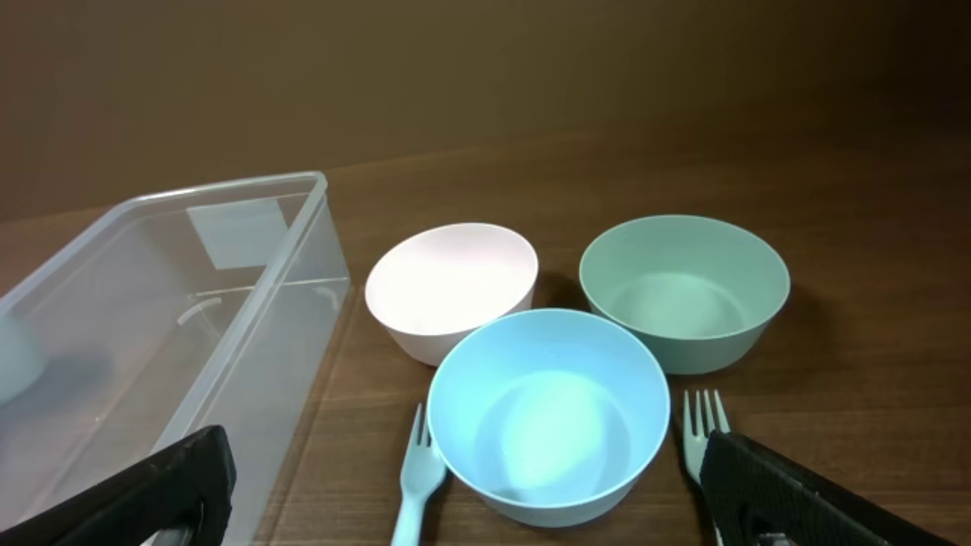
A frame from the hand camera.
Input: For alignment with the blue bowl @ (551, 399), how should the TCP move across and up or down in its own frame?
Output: 4.1 cm right and 12.1 cm down
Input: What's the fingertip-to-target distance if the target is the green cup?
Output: 30.5 cm
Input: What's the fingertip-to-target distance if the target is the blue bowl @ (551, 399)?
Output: 20.8 cm
